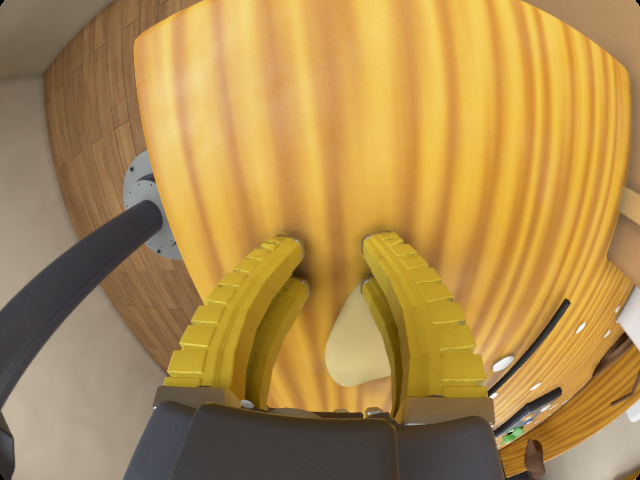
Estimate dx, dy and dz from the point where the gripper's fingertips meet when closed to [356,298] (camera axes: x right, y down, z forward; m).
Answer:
(0.017, 0.023, 0.015)

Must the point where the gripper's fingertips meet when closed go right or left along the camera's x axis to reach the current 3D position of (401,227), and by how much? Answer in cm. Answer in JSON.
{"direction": "right", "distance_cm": 4.0}

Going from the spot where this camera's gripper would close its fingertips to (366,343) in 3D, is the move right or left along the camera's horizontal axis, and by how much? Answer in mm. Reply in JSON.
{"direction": "right", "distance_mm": 29}

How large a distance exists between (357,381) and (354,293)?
11.5 centimetres

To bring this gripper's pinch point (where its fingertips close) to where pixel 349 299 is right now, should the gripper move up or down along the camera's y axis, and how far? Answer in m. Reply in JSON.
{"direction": "down", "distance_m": 0.024}

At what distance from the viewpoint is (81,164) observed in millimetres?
832

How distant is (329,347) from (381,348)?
44 mm

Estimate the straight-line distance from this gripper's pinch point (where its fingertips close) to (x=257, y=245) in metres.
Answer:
0.050

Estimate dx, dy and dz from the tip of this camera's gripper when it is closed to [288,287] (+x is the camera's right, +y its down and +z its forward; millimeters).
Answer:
(-28, 12, 0)

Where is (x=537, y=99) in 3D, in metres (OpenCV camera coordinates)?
(0.140, -0.090, 0.088)

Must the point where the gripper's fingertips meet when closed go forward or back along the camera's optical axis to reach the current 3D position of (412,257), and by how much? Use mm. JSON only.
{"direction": "back", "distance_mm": 39}

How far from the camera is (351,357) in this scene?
0.189 meters

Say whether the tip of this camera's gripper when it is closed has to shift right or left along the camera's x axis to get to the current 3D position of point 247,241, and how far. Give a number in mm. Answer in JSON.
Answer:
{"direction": "left", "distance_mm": 55}

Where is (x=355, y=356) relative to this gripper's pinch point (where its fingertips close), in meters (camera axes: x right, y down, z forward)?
(0.022, 0.082, 0.042)

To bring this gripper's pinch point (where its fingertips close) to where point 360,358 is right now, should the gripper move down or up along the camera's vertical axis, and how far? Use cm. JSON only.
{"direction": "down", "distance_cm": 8.5}

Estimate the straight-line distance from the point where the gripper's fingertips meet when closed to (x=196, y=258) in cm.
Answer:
9.8

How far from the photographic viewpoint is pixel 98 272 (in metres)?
0.485

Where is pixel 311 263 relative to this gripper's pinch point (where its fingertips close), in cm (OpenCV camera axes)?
(-1.4, -0.3, 0.7)

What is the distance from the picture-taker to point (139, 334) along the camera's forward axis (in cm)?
148.7

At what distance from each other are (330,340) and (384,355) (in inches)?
2.02
